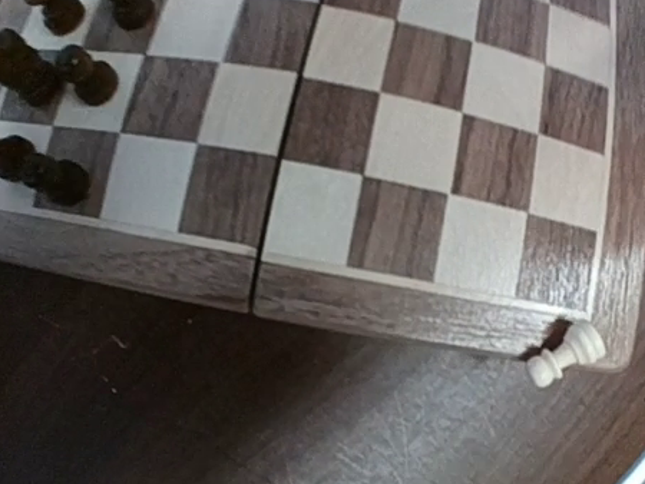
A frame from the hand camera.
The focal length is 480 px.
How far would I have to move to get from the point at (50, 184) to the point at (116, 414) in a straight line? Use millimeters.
roughly 94mm
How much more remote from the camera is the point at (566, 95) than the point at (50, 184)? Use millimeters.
Looks like 23mm.
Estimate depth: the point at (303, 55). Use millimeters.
The camera is 162mm from the point at (303, 55).
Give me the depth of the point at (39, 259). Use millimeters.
Looks like 156mm.
